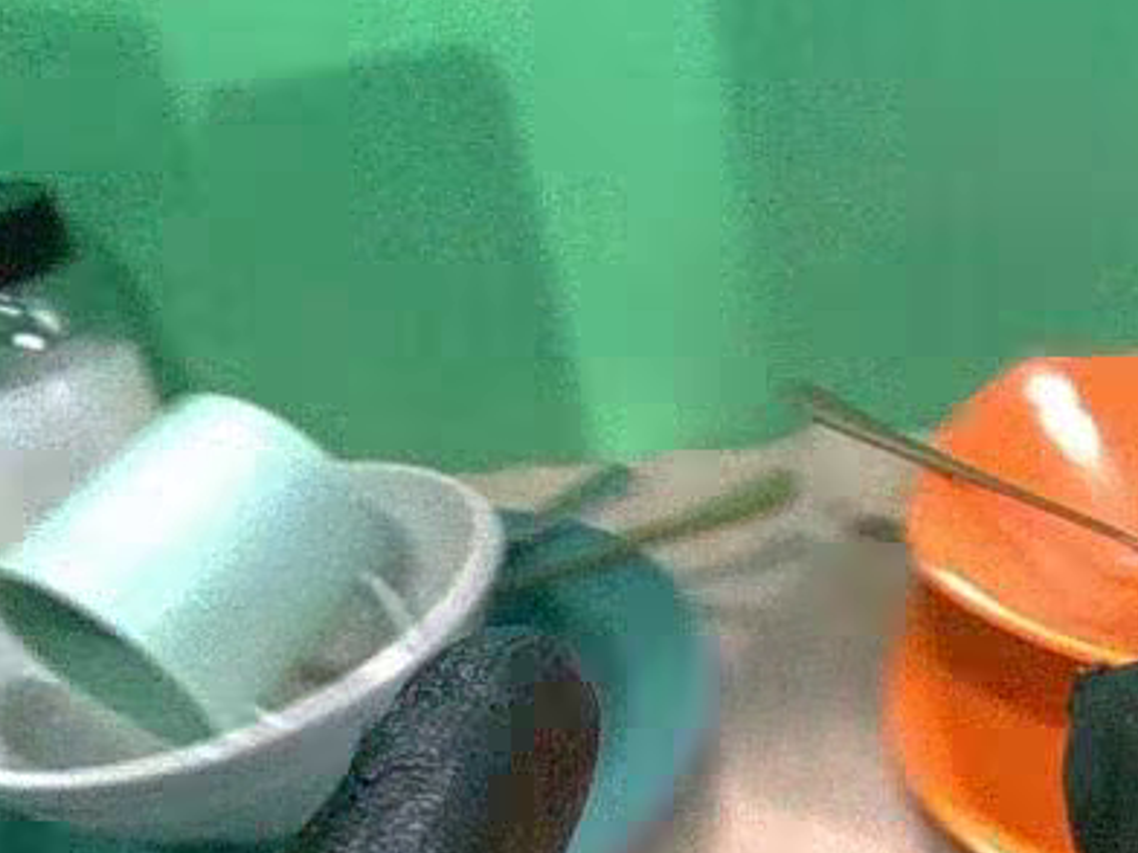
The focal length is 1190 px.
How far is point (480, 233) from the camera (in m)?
0.46
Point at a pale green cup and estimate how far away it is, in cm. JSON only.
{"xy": [193, 567], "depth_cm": 31.0}
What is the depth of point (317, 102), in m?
0.44
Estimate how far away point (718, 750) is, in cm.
34.2
